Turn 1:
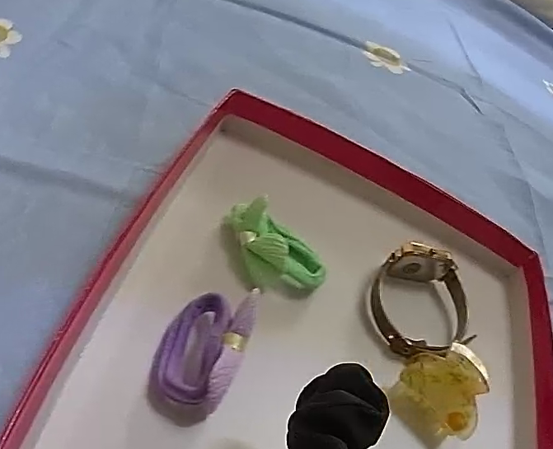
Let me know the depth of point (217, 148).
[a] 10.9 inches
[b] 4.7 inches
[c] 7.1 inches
[a]
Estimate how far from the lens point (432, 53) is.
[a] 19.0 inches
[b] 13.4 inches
[a]
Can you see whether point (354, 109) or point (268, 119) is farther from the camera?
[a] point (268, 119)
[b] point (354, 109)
[b]
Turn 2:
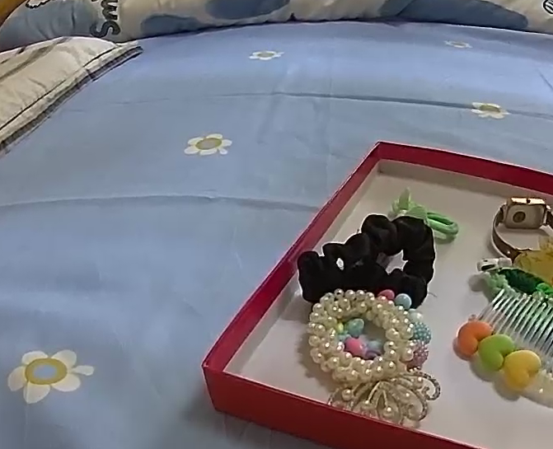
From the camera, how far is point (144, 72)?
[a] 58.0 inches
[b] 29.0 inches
[b]
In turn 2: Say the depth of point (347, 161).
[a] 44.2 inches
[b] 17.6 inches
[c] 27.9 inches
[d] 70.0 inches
[b]
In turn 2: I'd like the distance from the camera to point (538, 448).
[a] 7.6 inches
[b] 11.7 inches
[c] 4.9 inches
[a]
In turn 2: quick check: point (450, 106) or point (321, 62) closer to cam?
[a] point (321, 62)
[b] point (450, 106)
[b]
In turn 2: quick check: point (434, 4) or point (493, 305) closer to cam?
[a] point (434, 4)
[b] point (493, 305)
[b]
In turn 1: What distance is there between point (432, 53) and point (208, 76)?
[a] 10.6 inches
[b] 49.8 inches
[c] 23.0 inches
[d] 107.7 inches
[a]
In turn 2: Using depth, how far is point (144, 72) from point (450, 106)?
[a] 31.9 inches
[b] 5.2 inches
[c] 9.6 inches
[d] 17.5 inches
[d]
